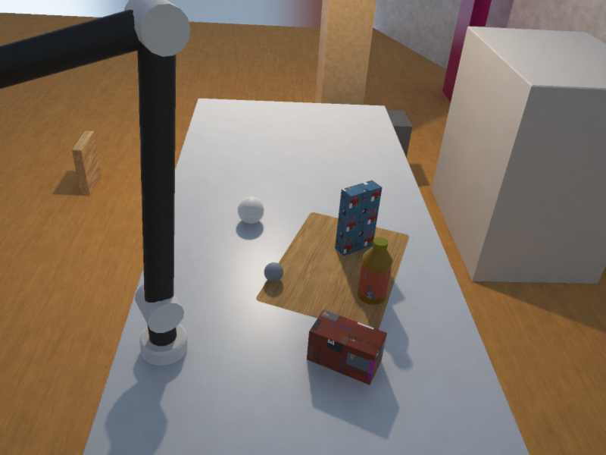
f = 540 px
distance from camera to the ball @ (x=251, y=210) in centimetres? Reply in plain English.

The ball @ (x=251, y=210) appears at a camera distance of 132.4 cm.

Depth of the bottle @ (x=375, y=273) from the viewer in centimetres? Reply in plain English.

The z-distance from the camera to the bottle @ (x=375, y=273) is 109.7 cm.

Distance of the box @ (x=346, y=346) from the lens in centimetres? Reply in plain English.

The z-distance from the camera to the box @ (x=346, y=346) is 94.6 cm.

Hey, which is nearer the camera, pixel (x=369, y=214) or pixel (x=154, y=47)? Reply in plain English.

Looking at pixel (x=369, y=214) and pixel (x=154, y=47), the camera sits closer to pixel (x=154, y=47).

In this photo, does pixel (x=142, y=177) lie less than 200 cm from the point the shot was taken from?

yes

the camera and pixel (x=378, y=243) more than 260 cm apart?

no

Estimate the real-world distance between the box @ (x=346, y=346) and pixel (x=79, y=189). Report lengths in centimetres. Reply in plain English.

A straight line from the box @ (x=346, y=346) to pixel (x=79, y=189) would be 208.1 cm long.

